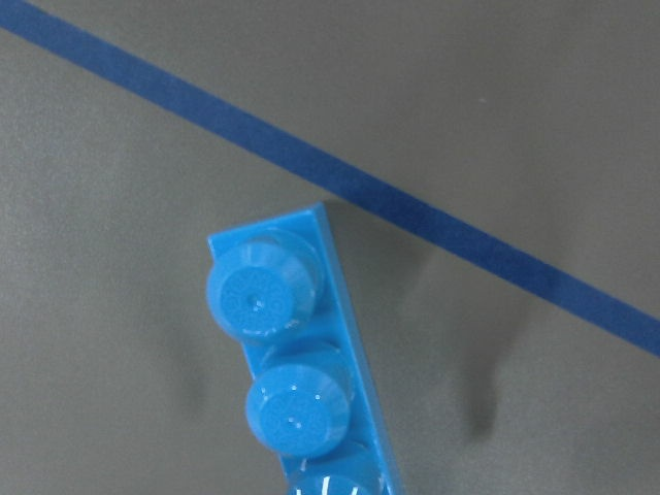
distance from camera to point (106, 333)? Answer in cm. 16cm
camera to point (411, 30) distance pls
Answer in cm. 13cm
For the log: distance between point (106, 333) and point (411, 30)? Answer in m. 0.14m
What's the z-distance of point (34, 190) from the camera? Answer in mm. 152mm
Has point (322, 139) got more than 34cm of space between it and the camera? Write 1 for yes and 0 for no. 0
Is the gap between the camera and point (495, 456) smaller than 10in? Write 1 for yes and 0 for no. 1
